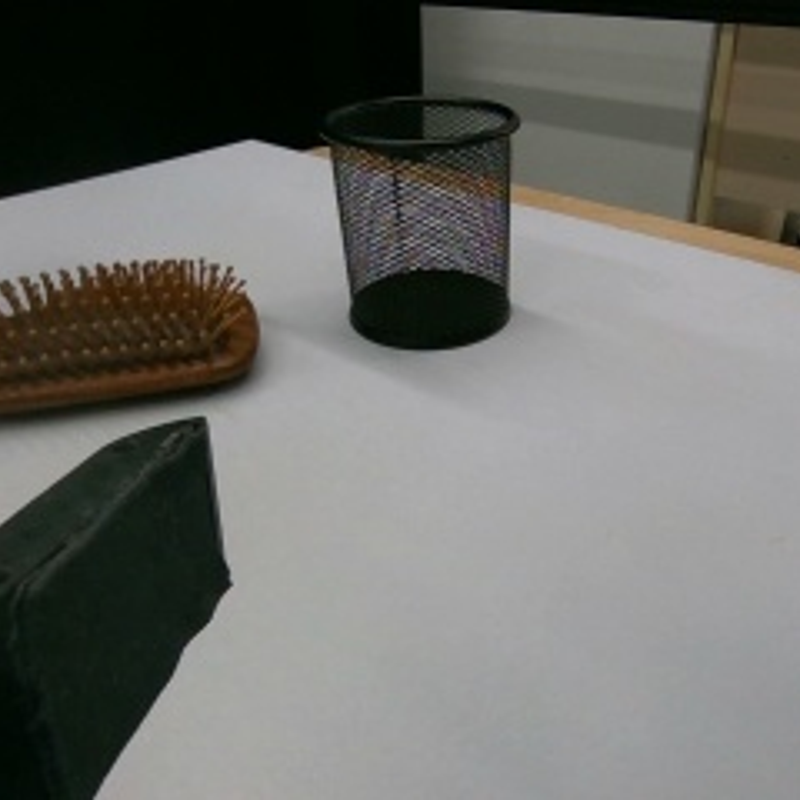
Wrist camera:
Trimming one side off the image so that the wooden hairbrush at x=101, y=335 stays in, which side goes, the right or left? right
For a person facing the camera, which one is on their left, the wooden hairbrush at x=101, y=335 or the cup at x=421, y=148? the cup
